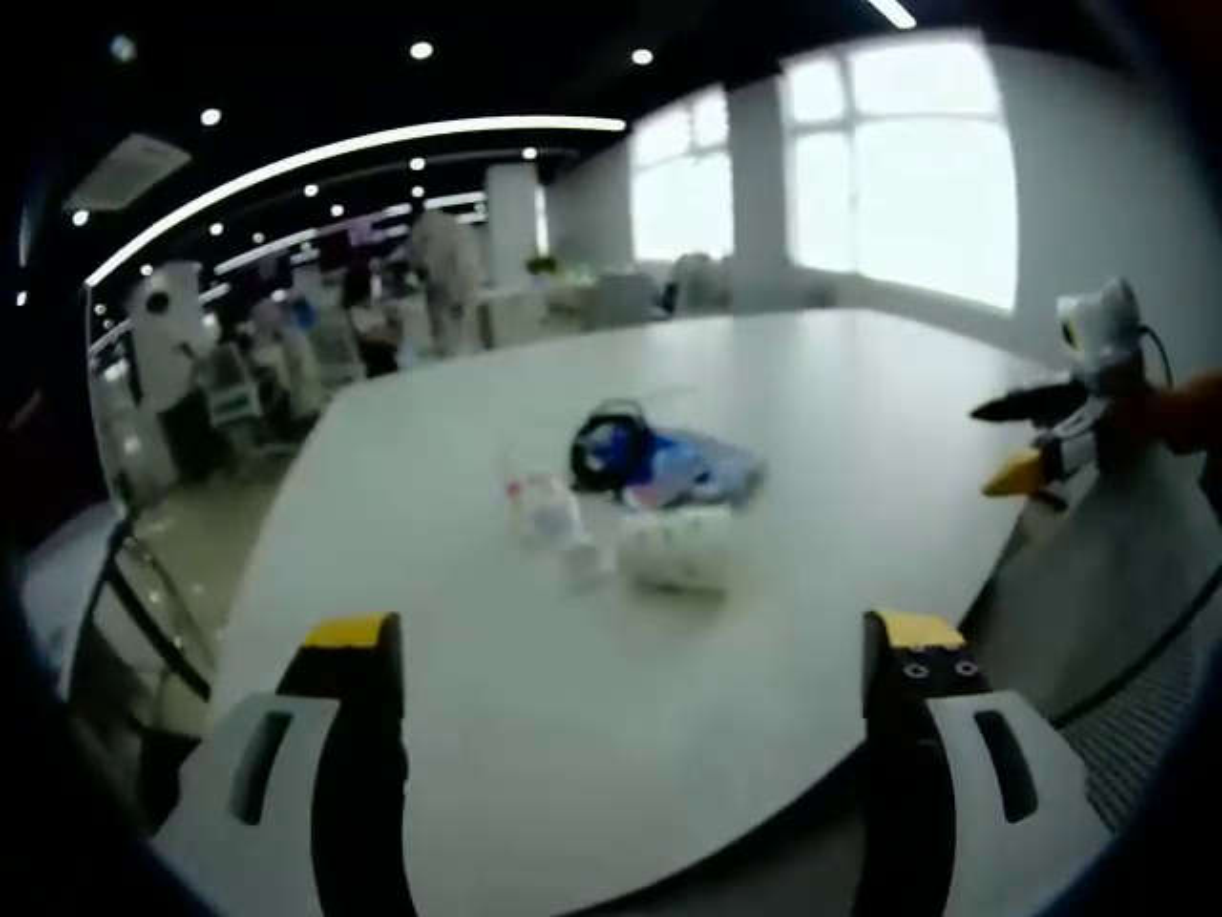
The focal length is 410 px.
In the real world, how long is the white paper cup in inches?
3.3 in
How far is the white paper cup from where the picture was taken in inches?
11.1 in
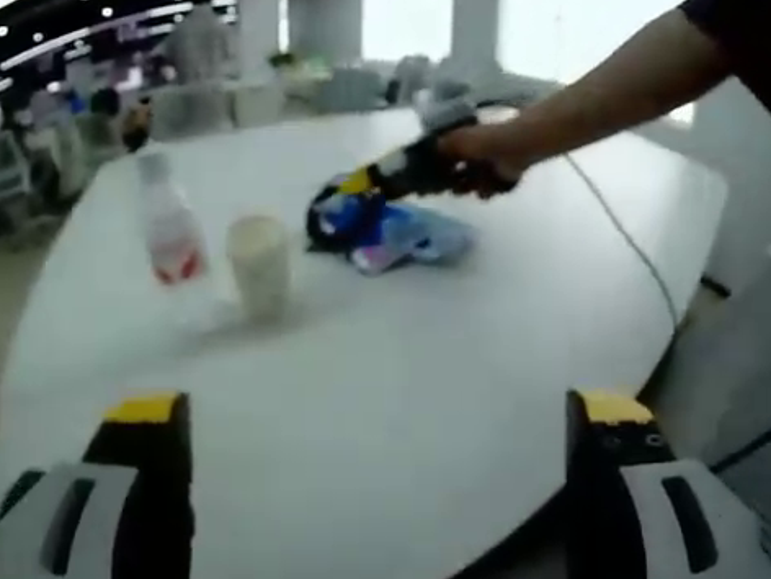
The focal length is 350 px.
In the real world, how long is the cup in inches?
4.0 in
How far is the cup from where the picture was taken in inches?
11.4 in
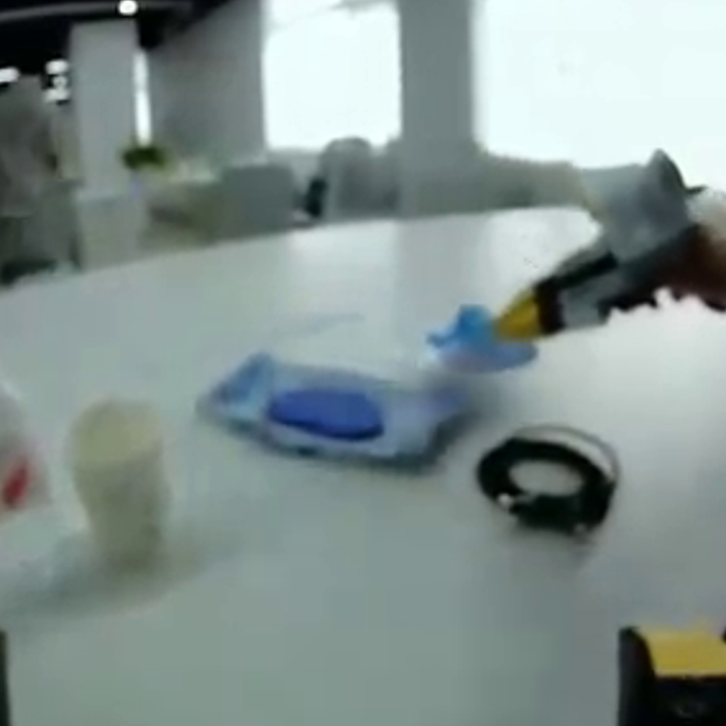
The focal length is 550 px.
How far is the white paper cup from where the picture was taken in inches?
12.1 in
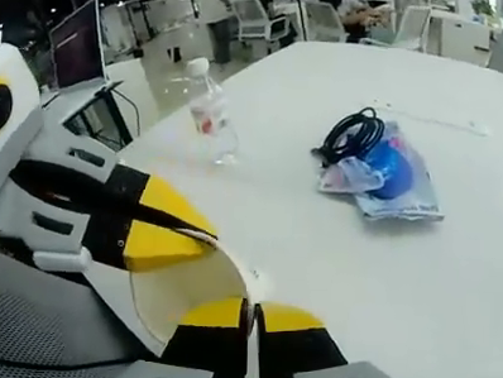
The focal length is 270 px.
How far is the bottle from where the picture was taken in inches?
15.2 in
